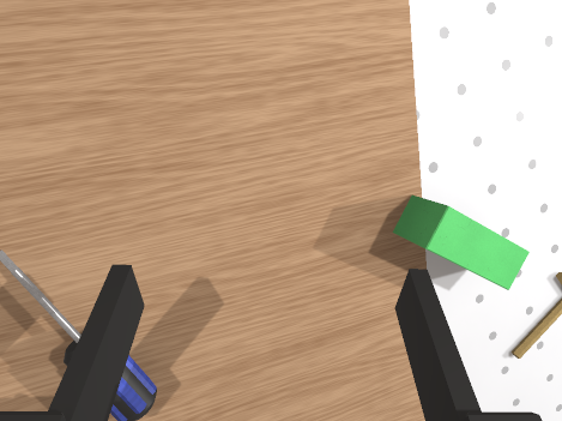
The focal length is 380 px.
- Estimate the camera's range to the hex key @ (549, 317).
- approx. 0.268m
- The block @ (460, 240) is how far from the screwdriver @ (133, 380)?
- approx. 0.175m
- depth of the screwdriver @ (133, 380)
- approx. 0.183m
